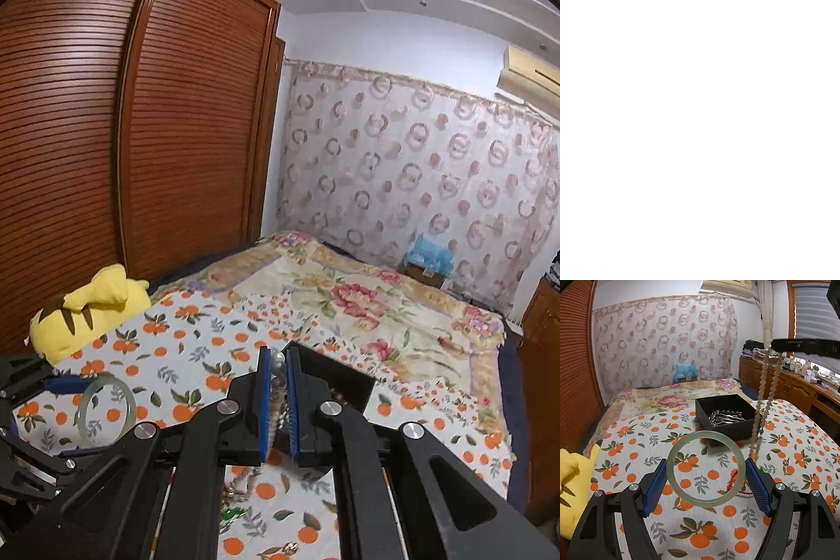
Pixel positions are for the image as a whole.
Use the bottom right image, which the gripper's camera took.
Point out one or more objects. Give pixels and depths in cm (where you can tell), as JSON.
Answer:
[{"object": "black jewelry box", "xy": [705, 411]}, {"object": "pale green jade bangle", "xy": [675, 452]}, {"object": "floral quilt", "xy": [664, 396], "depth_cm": 123.4}, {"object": "wooden dresser", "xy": [794, 387], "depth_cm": 121.0}, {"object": "small earring", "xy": [785, 462], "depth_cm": 23.4}, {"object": "yellow plush toy", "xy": [567, 487]}]

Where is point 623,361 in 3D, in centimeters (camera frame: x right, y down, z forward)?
(-117.8, -91.1, 165.2)

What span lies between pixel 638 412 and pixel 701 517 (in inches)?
38.52

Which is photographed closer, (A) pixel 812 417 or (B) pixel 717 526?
(B) pixel 717 526

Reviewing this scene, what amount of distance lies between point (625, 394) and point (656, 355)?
0.934 m

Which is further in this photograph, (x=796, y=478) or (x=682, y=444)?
(x=796, y=478)

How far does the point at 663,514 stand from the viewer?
16.1 cm

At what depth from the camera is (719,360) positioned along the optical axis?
204.9cm

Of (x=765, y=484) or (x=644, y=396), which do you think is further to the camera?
(x=644, y=396)

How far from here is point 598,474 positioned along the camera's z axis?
0.678 ft

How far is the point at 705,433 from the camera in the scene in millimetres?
124

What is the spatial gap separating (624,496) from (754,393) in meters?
1.386

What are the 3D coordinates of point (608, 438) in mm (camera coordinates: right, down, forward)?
(-257, 48, 301)

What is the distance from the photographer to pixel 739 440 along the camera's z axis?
0.980ft

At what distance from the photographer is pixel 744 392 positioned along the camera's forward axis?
130.1 cm

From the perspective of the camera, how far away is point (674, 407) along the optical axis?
1.037m

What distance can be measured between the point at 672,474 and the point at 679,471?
135 millimetres

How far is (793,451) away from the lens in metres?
0.260
